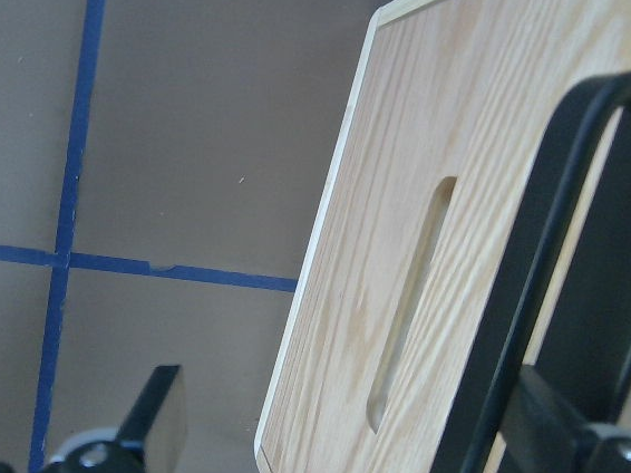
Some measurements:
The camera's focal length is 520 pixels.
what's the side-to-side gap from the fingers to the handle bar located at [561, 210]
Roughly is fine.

2in right

